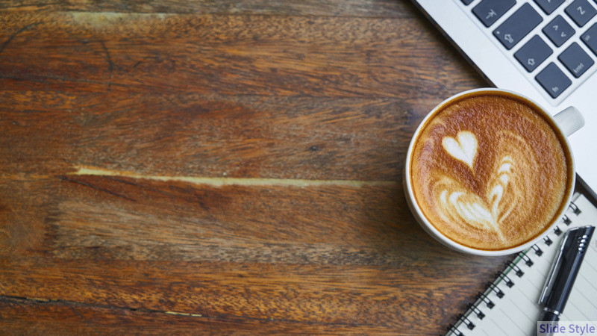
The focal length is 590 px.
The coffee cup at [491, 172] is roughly 0.092 m across.
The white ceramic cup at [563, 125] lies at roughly 0.321 m from the camera.
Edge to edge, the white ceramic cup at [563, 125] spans 0.092 m.
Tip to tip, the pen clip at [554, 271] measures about 0.045 m.
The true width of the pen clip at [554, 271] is 0.005 m.
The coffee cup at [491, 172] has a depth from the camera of 0.323 m.
